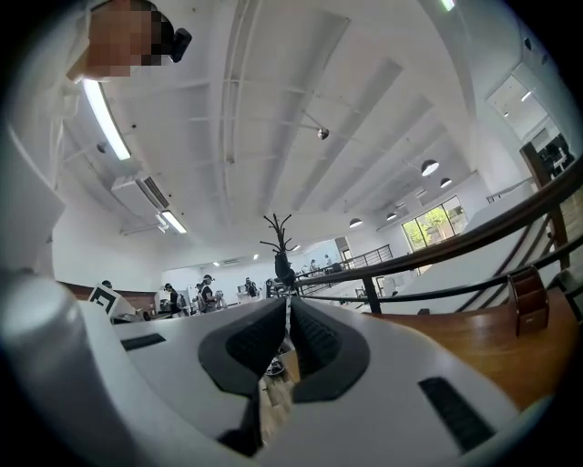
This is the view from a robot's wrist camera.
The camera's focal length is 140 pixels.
How far from the camera would you say the point at (279, 255) is? Give it in feet. No need to be exact.
Answer: 4 ft
Measure the point at (279, 255) to the point at (188, 180), straight line. Give it in feet. No need to be exact.
Answer: 10 ft
Find the distance between the point at (372, 313) and the point at (221, 179). Give it in feet. No need to be exact.
Answer: 12 ft
Who's closer to the camera, the point at (372, 313) or the point at (312, 178)?
Answer: the point at (372, 313)
Quick one: depth of the point at (375, 140)? Give it in feet. No need to be exact.
Answer: 10 ft
Quick one: depth of the point at (320, 160)? Give it in feet. No need to be exact.
Answer: 12 ft
